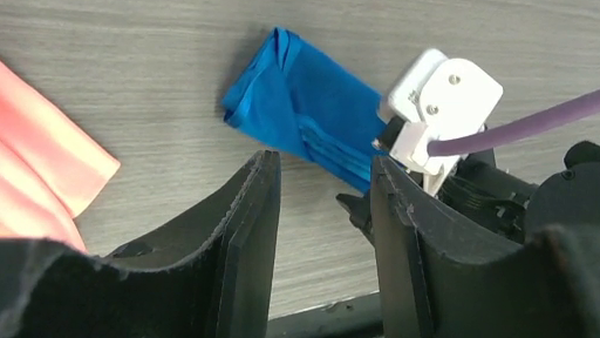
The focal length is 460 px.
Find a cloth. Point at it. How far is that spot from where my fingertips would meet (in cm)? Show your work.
Where the fingertips would meet: at (323, 163), depth ≈ 14.9 cm
Cloth: at (294, 99), depth ≈ 34.9 cm
Ahead = object depth - fingertip depth = 34.9 - 14.9 = 20.0 cm
Right of the fingertips ≈ -2.6 cm
Down from the fingertips ≈ -2.4 cm
Straight-line distance = √(ahead² + right² + down²) = √(20.0² + (-2.6)² + (-2.4)²) = 20.3 cm
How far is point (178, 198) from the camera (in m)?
0.33
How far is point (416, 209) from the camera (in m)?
0.10
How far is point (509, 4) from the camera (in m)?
0.50
